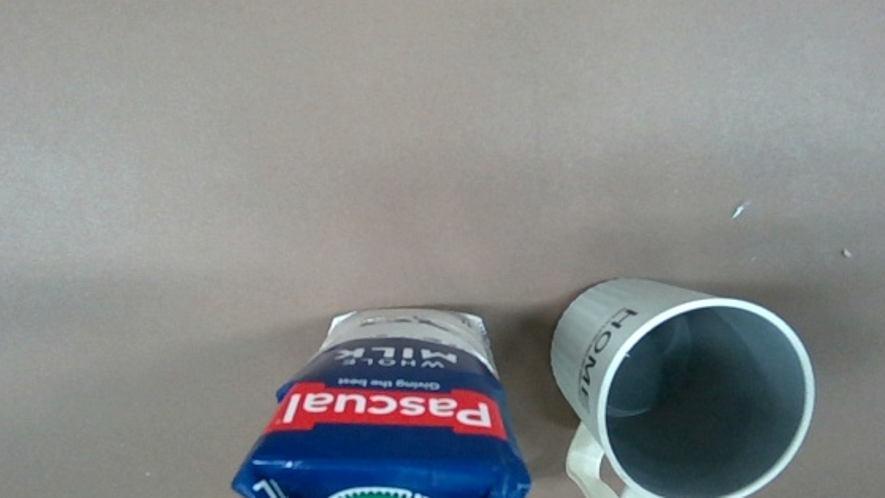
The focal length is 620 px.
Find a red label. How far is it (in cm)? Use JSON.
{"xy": [313, 403], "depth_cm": 15.2}
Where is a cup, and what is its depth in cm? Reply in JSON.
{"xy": [689, 386], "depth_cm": 31.2}
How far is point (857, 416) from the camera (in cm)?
33.4
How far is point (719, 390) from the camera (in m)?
0.29
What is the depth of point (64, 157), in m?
0.30
